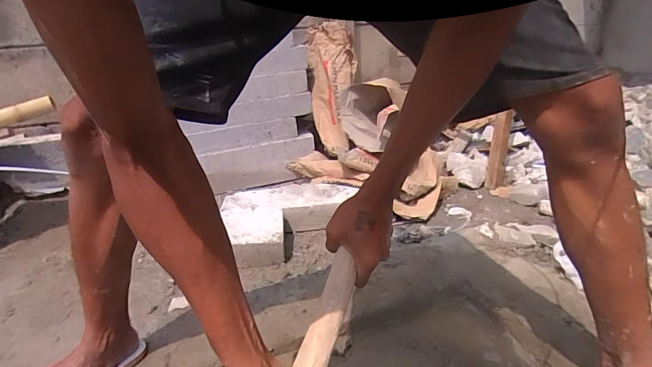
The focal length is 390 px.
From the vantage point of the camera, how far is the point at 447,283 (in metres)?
0.959

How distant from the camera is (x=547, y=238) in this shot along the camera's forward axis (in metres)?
1.147

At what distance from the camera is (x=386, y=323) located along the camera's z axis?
832mm

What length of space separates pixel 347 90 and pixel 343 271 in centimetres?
125.4

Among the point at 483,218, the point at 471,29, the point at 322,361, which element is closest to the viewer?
the point at 471,29

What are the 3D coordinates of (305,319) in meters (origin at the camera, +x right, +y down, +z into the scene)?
(-0.046, 0.300, 0.865)

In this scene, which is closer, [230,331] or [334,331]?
[230,331]

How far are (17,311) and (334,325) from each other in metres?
1.053

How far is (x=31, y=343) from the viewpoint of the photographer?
943 millimetres

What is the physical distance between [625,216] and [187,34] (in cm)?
61.6

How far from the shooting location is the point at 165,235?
1.185 ft

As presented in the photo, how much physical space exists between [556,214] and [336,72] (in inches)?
50.37

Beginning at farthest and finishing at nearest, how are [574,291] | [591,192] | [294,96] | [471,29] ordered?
[294,96] → [574,291] → [591,192] → [471,29]

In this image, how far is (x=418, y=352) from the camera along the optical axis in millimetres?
728

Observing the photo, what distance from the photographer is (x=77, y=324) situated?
100.0 centimetres

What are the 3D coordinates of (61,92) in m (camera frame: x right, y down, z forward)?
(-1.333, -0.459, 1.980)

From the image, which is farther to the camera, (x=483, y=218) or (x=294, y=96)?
(x=294, y=96)

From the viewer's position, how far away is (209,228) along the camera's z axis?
1.289 feet

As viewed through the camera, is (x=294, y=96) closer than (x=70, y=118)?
No

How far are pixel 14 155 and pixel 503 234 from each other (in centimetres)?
199.9

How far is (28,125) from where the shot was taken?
1865mm

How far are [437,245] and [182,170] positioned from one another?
856 mm

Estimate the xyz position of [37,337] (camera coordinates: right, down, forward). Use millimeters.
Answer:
(-708, 378, 961)
